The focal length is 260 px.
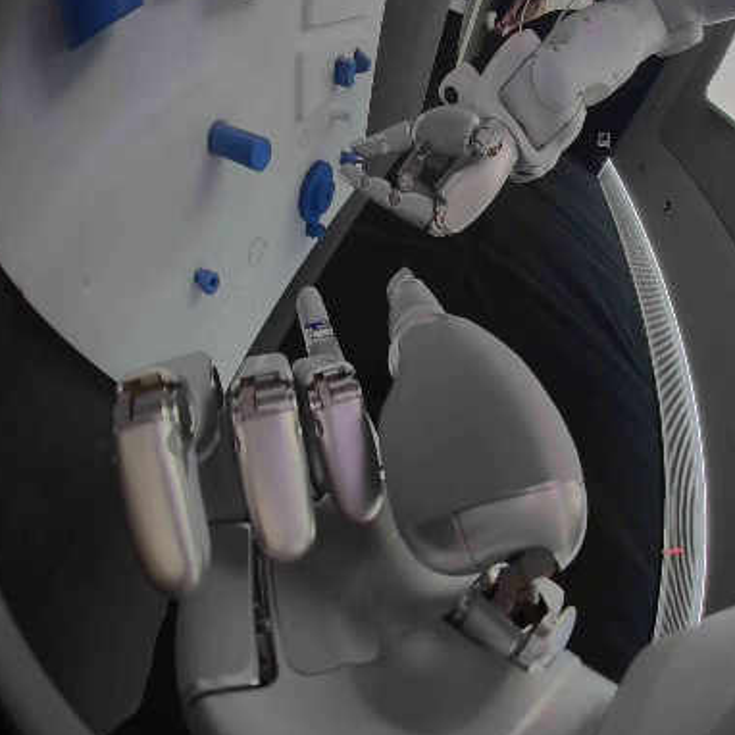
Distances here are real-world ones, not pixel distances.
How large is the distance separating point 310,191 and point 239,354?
0.157m

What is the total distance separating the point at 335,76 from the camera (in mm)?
183

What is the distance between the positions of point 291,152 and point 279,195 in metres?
0.034

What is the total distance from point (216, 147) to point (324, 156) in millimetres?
177

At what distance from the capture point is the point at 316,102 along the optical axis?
18.5 cm

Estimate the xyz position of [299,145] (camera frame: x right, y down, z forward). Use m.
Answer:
(-0.069, -0.165, 0.204)

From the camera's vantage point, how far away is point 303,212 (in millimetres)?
258

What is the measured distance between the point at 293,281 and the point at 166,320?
0.711 feet

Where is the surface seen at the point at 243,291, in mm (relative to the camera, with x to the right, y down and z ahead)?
(-116, -53, 222)

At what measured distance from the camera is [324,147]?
24.4 centimetres

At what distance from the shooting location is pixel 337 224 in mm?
410

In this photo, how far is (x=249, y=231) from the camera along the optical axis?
0.193 m

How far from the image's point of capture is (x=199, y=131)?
102 millimetres

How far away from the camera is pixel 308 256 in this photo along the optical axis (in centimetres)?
35.4

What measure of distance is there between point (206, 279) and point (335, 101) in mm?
207

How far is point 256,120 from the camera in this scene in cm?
13.9

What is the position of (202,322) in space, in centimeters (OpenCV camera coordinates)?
(-12.8, -2.5, 17.9)
